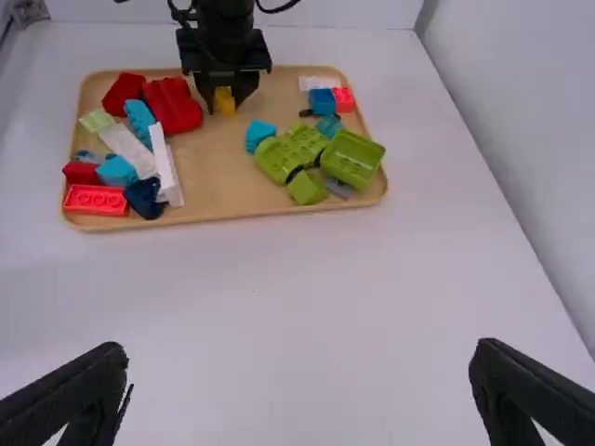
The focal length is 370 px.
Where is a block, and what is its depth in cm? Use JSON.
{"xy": [102, 200], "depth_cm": 40.0}
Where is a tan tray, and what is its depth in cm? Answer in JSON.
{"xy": [224, 183], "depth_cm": 44.3}
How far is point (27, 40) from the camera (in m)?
0.543
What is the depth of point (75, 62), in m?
0.529
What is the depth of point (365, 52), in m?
0.633
